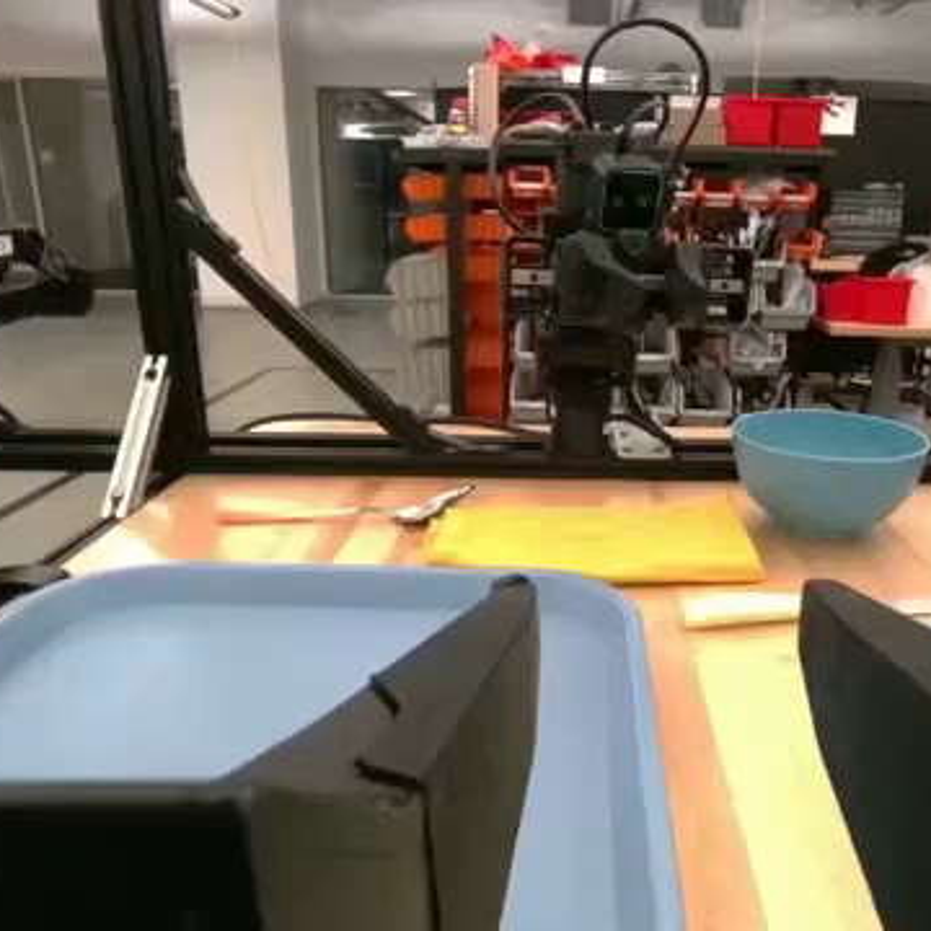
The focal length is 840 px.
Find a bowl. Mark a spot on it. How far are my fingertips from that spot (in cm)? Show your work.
Where the fingertips would meet: at (667, 612), depth ≈ 10.9 cm
Bowl: at (831, 464), depth ≈ 58.0 cm
Ahead = object depth - fingertip depth = 58.0 - 10.9 = 47.1 cm
Right of the fingertips ≈ 16.0 cm
Down from the fingertips ≈ -2.2 cm
Straight-line distance = √(ahead² + right² + down²) = √(47.1² + 16.0² + (-2.2)²) = 49.8 cm
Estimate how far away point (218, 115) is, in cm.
515.3
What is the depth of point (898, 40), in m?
4.804
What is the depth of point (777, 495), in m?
0.615
